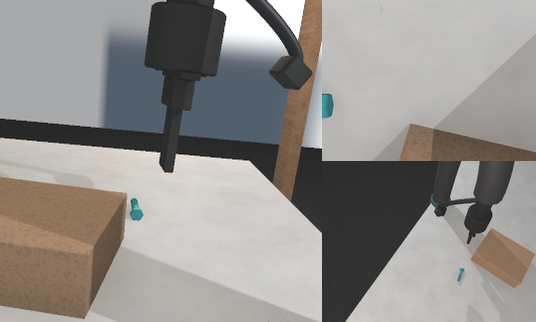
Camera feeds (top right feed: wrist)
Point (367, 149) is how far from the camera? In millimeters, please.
About 258 mm from the camera.
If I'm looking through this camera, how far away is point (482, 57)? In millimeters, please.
That's 215 mm.
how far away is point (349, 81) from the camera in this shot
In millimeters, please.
Estimated at 227 mm.
